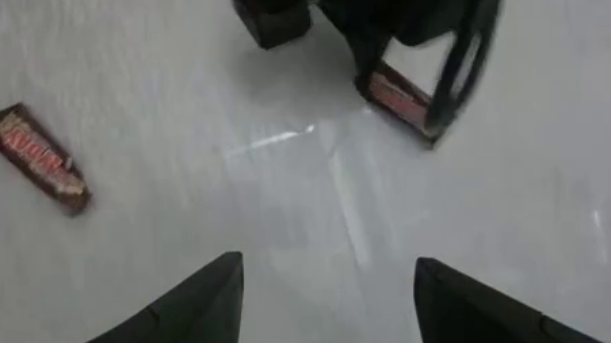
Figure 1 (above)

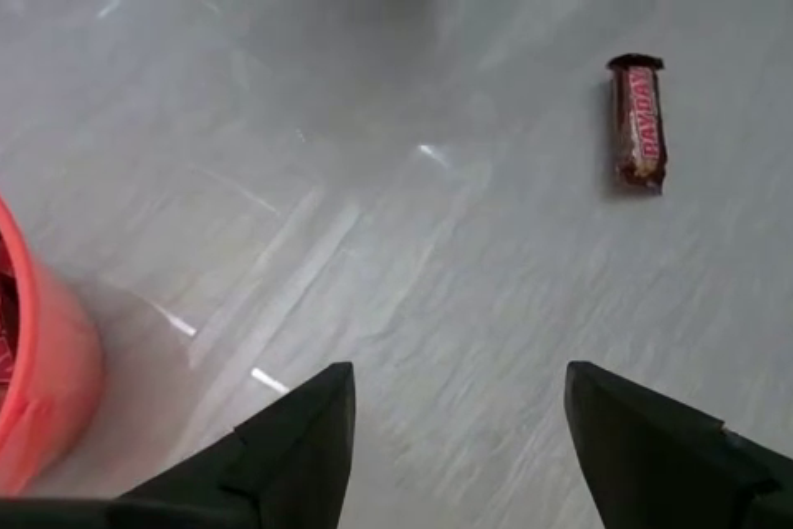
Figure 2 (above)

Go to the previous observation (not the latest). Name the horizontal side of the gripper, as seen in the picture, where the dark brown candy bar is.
left
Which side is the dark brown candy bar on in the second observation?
right
